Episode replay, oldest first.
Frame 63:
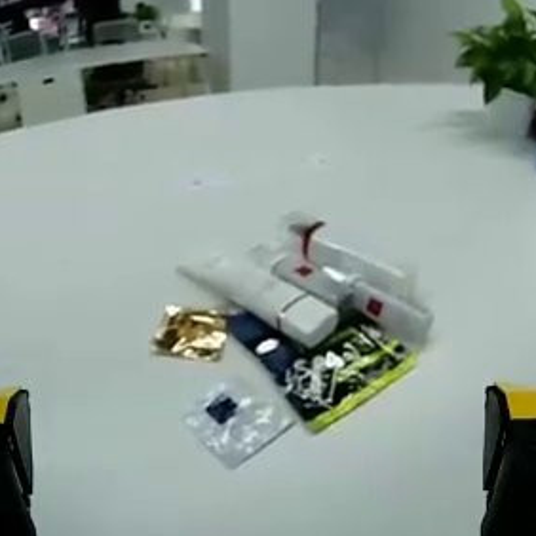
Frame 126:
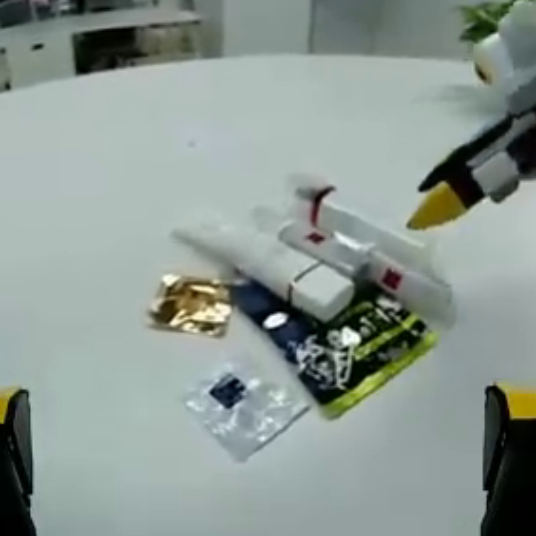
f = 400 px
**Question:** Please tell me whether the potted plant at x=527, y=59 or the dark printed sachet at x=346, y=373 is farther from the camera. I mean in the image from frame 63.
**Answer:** the potted plant

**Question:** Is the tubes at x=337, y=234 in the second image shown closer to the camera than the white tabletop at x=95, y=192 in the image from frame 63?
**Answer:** yep

